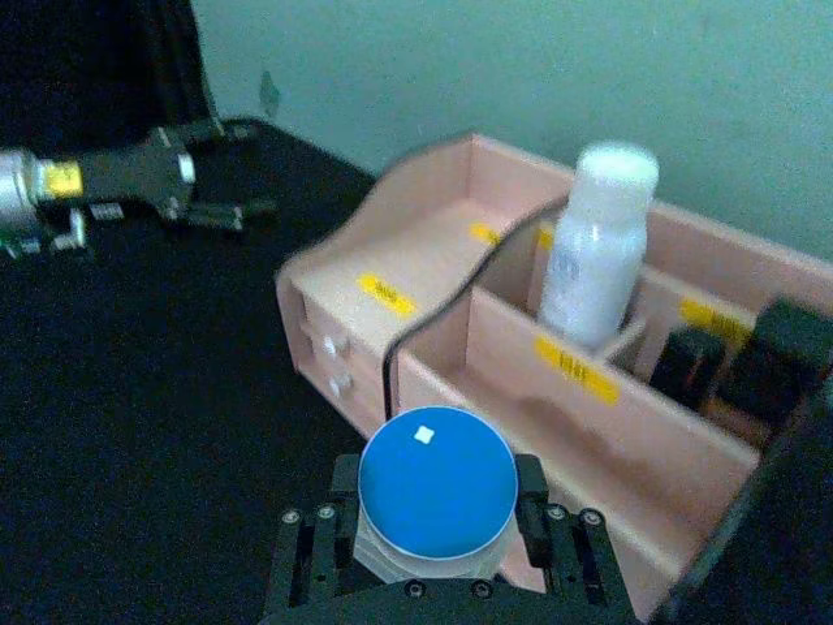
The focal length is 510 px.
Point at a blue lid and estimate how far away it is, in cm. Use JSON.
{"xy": [437, 478], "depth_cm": 15.4}
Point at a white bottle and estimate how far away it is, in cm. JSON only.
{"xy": [600, 241], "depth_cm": 23.6}
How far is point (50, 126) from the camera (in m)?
0.77
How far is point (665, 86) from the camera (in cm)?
36.5
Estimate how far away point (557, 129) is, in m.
0.45
